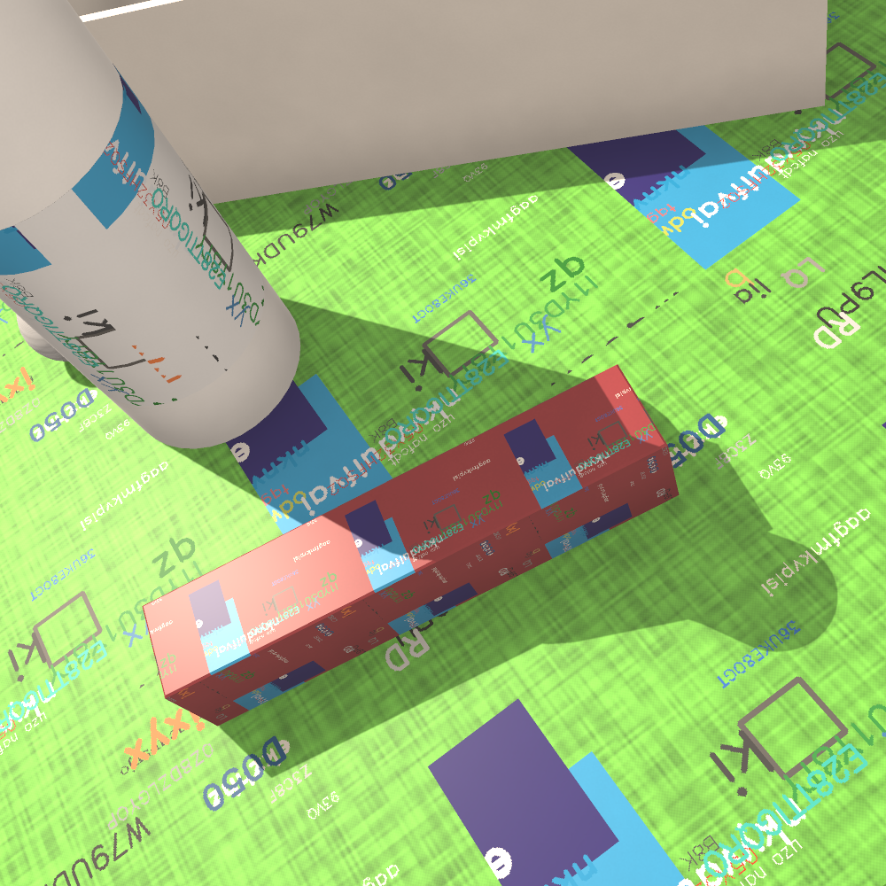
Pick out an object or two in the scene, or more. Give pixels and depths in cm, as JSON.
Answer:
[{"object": "box", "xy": [410, 549], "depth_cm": 38.3}]

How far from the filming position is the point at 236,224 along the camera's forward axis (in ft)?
1.796

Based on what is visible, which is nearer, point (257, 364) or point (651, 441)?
point (651, 441)

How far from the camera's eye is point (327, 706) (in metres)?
0.411

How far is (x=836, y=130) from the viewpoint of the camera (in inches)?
18.43

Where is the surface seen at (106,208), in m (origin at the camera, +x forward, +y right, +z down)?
(0.368, -0.115, -0.080)

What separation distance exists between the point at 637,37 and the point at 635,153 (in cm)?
5.9

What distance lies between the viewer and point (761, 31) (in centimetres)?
44.3

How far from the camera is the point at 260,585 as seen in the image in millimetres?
394

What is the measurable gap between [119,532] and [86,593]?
1.18 inches

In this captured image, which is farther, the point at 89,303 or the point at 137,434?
the point at 137,434

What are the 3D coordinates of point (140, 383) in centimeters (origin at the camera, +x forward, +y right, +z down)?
(43.7, -12.3, -2.4)

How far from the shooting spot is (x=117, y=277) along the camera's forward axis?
387 mm

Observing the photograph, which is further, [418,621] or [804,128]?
[804,128]

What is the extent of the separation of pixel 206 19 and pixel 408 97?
9.3cm

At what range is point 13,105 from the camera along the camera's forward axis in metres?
0.325

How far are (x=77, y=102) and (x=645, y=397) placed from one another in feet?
0.777

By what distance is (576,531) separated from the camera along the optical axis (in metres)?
0.401
